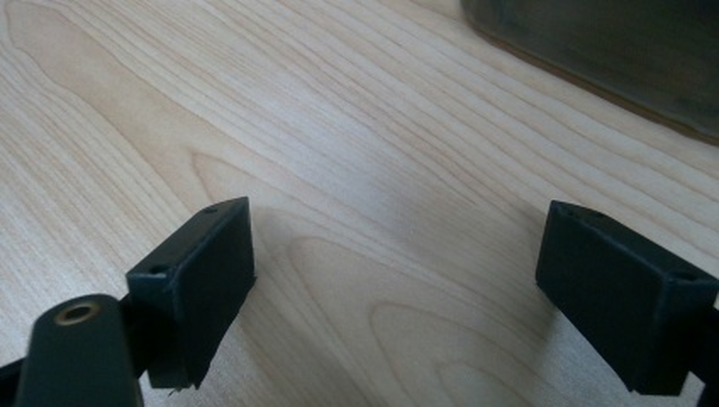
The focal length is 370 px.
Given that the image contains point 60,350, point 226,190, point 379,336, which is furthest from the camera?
point 226,190

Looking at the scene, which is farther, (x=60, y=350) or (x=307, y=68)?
(x=307, y=68)

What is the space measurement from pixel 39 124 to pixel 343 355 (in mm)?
130

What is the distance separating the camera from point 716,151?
0.121m

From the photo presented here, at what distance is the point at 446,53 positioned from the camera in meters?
0.143

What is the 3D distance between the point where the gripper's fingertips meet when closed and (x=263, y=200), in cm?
3.8

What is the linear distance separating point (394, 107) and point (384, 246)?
5.2 cm

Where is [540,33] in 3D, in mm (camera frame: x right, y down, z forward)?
(72, -68, 146)

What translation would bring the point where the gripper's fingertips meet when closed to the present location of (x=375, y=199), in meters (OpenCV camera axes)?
(-0.004, -0.008, 0.000)

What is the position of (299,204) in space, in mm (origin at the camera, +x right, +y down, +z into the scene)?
(-18, 0, 112)

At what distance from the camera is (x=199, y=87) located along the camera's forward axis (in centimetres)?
13.5

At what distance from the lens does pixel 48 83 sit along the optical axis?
13.6 centimetres

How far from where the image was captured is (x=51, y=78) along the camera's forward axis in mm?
137

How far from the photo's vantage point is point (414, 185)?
0.115 m

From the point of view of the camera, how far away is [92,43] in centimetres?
14.6

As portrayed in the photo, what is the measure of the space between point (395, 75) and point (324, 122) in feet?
0.112

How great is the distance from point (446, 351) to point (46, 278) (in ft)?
0.361

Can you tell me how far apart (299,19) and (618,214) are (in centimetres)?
13.7

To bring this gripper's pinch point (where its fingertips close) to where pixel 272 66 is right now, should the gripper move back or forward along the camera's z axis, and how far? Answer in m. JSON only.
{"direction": "forward", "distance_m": 0.027}

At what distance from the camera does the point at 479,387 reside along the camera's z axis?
0.089 m

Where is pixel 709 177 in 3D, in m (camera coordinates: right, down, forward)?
(0.111, -0.008, 0.116)

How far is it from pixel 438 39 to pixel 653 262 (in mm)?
115

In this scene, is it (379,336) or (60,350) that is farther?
(379,336)

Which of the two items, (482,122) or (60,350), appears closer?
(60,350)

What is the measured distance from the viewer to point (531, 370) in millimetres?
90

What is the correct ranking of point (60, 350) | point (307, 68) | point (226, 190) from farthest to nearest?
point (307, 68)
point (226, 190)
point (60, 350)

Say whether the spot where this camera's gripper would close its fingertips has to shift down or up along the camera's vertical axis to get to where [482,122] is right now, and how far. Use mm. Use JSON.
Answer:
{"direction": "up", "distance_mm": 34}
